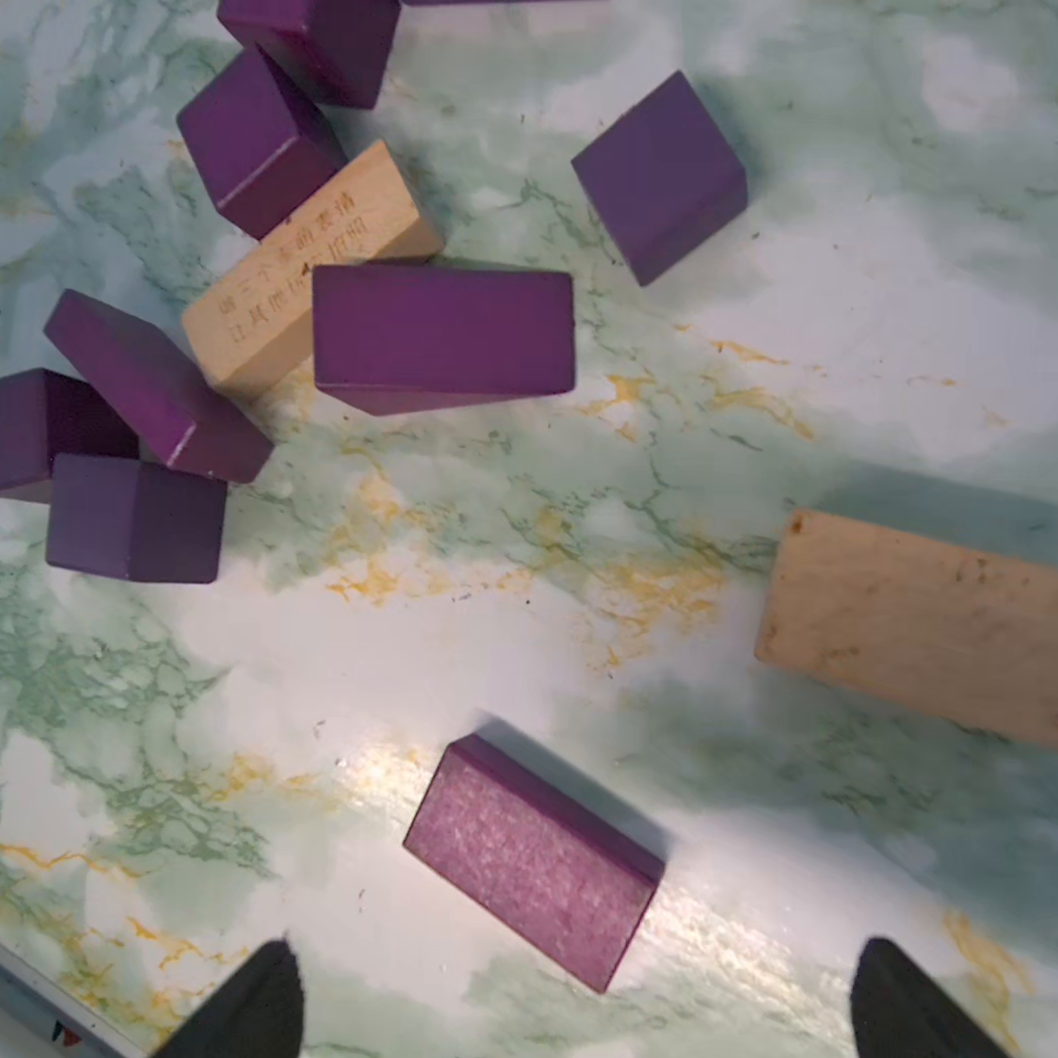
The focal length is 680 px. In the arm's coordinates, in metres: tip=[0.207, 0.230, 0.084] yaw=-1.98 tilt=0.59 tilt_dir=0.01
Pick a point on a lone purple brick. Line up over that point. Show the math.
Lone purple brick: pixel (536, 859)
Where the gripper would land: (638, 841)
Error right in the picture: about -0.023 m
Error up in the picture: about -0.004 m
Picture right, in the arm's axes = (cos(yaw), sin(yaw)) = (cos(-1.98), sin(-1.98)) = (-0.398, -0.917)
Picture up, in the arm's axes = (-sin(yaw), cos(yaw)) = (0.917, -0.398)
Move = error right * picture right + error up * picture up = -0.023 * (-0.398, -0.917) + (-0.004) * (0.917, -0.398) = (0.005, 0.023) m
Goal = tip + move = (0.207, 0.230) + (0.005, 0.023) = (0.212, 0.253) m
Length of the move = sqrt(0.005^2 + 0.023^2) = 0.024 m
Lined up before the move (within 0.02 m)? 0.024 >= 0.02, so no
